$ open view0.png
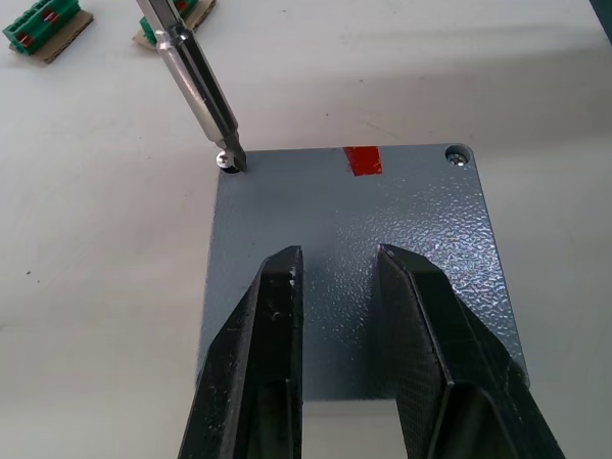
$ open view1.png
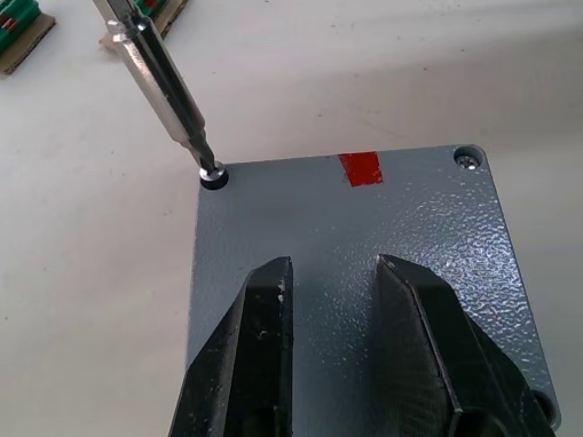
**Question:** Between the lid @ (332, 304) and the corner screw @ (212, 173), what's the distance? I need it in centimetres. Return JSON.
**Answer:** {"value_cm": 4.8}

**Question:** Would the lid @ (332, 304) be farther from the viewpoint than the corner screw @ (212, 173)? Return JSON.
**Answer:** {"value": false}

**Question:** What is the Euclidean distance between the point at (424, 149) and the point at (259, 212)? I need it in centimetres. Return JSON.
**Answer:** {"value_cm": 4.7}

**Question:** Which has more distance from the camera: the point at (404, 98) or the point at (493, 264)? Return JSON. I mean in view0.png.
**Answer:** {"value": "point at (404, 98)"}

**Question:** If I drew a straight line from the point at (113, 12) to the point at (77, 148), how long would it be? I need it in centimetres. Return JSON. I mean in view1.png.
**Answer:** {"value_cm": 14.0}

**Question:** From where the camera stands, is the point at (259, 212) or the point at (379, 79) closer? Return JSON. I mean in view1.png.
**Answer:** {"value": "point at (259, 212)"}

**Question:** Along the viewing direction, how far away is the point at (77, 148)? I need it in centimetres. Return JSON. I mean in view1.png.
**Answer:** {"value_cm": 21.0}

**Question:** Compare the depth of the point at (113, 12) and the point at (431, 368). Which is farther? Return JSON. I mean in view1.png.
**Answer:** {"value": "point at (113, 12)"}

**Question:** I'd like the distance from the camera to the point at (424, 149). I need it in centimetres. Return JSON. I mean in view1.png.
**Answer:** {"value_cm": 12.0}

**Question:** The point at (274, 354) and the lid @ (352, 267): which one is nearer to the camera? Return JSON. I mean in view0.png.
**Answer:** {"value": "point at (274, 354)"}

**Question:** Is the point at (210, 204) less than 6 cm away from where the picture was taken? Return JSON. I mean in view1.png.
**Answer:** {"value": false}

